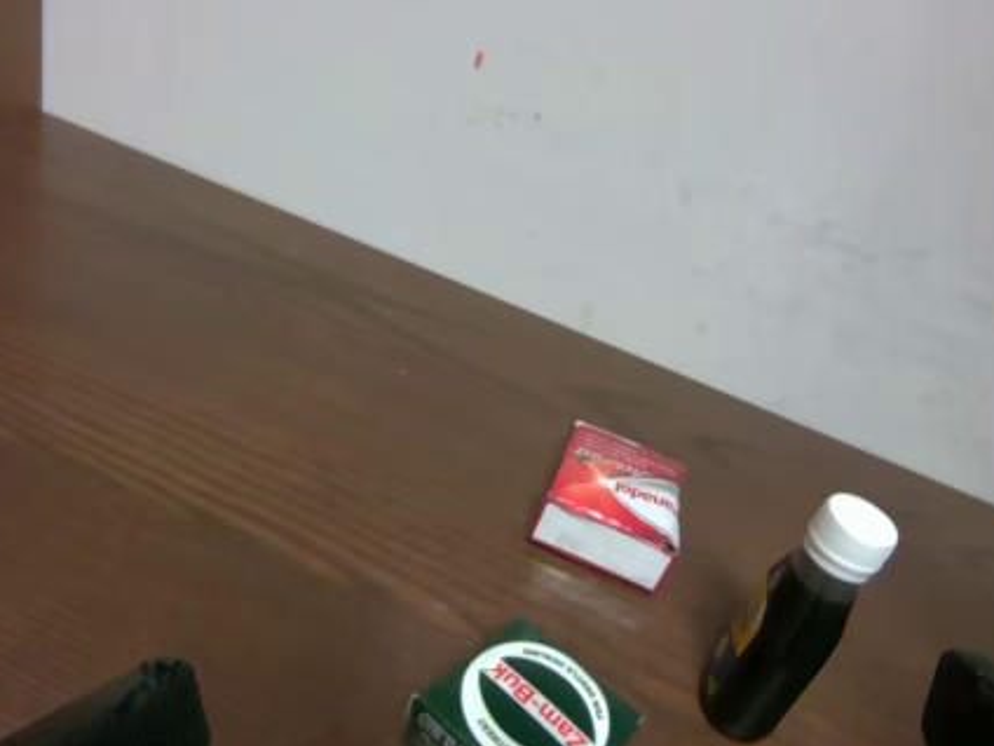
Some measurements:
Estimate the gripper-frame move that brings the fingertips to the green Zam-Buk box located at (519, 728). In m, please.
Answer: left 0.010m, down 0.133m, forward 0.115m
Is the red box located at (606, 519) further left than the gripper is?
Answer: no
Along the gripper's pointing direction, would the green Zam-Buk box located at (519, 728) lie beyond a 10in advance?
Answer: no
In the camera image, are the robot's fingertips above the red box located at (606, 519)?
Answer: no
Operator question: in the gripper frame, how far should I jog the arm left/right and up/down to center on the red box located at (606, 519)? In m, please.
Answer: right 0.027m, down 0.130m
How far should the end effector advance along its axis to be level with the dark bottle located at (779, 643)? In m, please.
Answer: 0.159m
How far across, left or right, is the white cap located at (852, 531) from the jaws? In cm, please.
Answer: right 11.1cm
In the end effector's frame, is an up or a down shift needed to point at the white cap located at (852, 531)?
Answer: down
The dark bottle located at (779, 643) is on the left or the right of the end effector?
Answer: right
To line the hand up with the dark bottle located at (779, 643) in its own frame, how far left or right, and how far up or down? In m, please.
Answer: right 0.091m, down 0.136m
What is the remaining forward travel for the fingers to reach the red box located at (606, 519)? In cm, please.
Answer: 23.8cm
